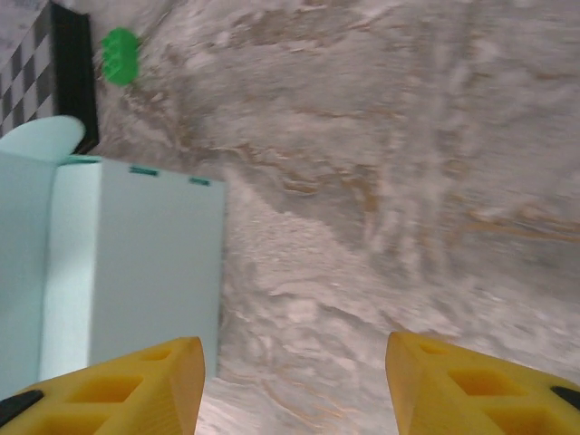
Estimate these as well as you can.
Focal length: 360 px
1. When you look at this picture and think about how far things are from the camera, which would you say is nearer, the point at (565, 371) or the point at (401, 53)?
the point at (565, 371)
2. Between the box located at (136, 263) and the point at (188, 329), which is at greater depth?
the point at (188, 329)
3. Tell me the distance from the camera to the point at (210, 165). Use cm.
29.0 cm
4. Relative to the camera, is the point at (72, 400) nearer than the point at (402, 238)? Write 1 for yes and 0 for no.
1
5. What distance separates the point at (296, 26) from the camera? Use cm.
24.6 cm
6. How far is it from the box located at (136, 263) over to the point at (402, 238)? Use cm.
15.7 cm
